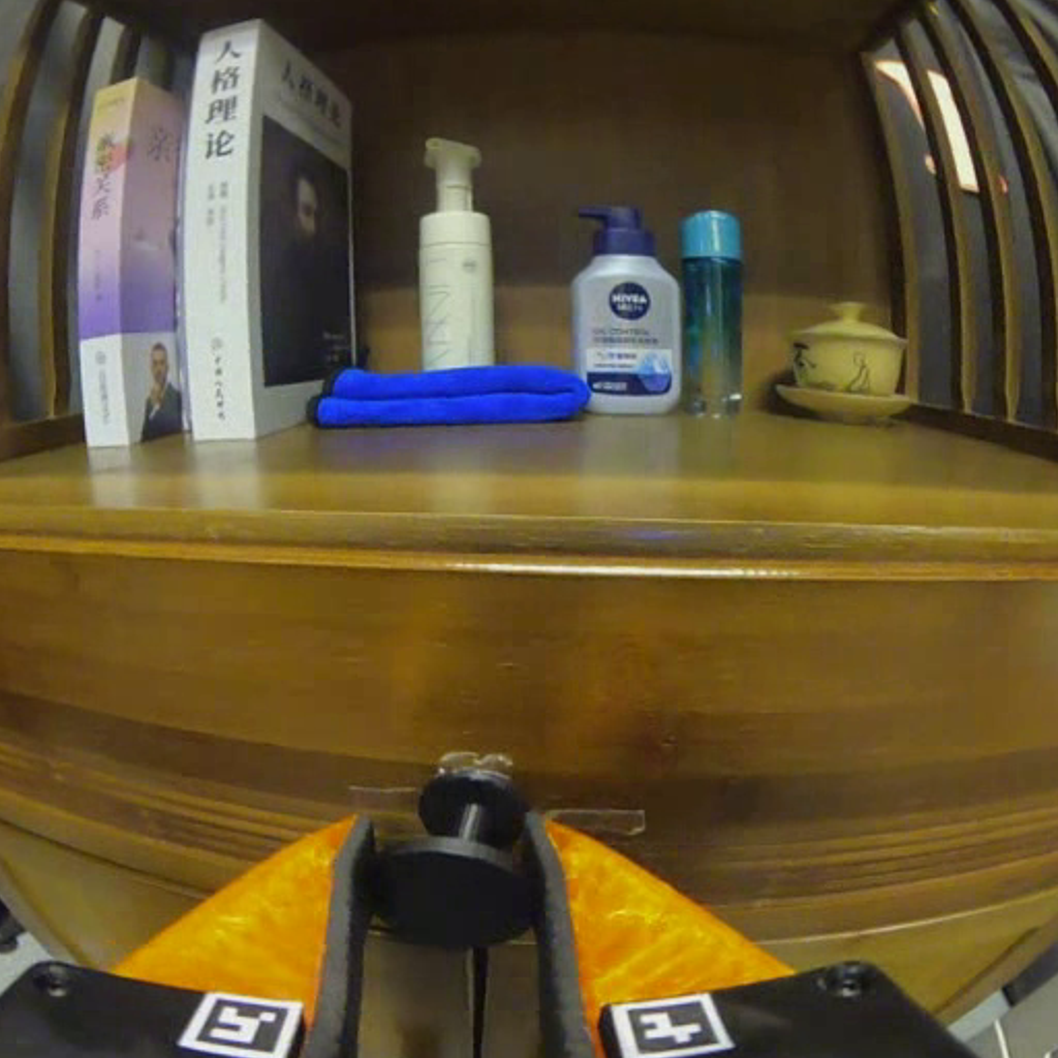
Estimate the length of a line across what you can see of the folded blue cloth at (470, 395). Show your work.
Actual size ≈ 13.3 cm
Edge pixels: (320, 400), (587, 392)
Apparent size = sqrt((587 - 320)^2 + (400 - 392)^2) = 267 px
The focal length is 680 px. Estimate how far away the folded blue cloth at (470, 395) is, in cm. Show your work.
Distance = focal length * actual size / apparent size = 680 * 13.3 / 267 = 33.9 cm
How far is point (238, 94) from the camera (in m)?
0.243
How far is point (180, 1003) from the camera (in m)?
0.062
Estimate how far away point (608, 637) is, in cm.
14.1
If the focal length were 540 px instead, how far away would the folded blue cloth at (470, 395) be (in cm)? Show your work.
Distance = focal length * actual size / apparent size = 540 * 13.3 / 267 = 26.9 cm
